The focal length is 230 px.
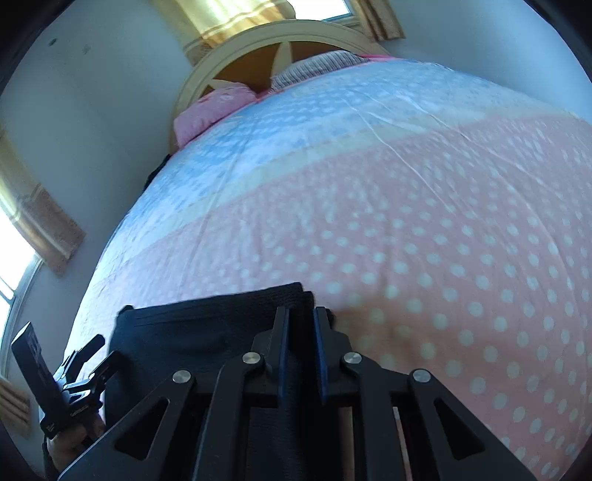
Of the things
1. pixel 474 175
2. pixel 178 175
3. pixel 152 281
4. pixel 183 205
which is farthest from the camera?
pixel 178 175

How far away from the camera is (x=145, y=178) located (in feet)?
5.940

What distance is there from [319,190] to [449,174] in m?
0.125

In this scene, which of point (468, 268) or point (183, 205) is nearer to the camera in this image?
point (468, 268)

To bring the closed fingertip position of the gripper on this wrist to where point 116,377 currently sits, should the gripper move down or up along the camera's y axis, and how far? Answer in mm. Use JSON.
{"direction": "down", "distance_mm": 90}

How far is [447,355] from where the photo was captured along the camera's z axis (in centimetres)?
9.2

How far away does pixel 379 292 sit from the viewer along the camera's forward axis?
0.422ft

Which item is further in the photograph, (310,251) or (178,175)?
(178,175)

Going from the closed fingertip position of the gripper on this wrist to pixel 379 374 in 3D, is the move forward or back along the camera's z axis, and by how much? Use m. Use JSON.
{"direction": "back", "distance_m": 0.066}

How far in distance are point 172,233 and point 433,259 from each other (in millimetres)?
357

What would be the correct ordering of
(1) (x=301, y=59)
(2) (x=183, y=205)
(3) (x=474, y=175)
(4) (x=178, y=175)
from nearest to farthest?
(3) (x=474, y=175) → (2) (x=183, y=205) → (4) (x=178, y=175) → (1) (x=301, y=59)

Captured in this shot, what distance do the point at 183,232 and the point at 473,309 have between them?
0.348m

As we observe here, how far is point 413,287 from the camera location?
12.0cm

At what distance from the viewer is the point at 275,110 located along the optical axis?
0.633m

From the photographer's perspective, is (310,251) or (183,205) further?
(183,205)

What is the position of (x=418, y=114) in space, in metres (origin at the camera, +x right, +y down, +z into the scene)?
(0.173, -0.198, 0.245)

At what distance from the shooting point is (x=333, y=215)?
186 millimetres

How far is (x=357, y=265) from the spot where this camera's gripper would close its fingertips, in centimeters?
5.1

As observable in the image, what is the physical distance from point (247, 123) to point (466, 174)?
70.8cm

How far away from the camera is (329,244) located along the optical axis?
0.553 feet

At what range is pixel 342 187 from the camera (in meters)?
0.205

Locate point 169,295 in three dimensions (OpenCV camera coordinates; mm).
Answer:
(-141, 45, 226)

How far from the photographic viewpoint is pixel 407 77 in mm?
398

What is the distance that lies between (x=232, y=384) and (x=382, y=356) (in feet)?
0.277

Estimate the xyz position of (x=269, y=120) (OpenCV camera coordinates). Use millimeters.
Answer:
(-70, -363, 544)

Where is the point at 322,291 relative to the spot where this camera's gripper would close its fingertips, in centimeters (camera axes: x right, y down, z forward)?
(1.6, -1.3, 1.7)

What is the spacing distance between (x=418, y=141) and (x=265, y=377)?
25.7cm
